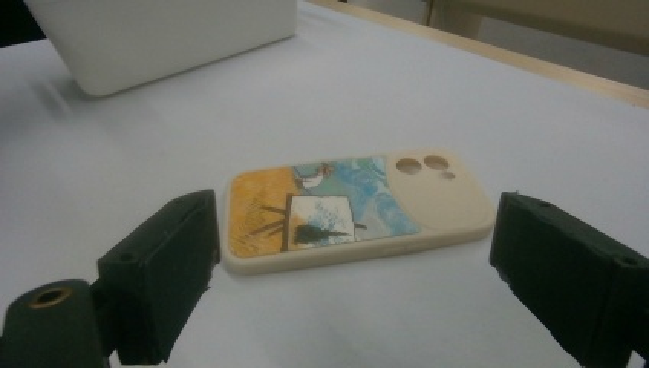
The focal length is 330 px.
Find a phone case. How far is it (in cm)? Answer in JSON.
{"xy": [323, 212], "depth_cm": 20.9}
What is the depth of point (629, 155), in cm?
26.2
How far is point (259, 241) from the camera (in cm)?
19.4
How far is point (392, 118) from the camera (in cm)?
30.5
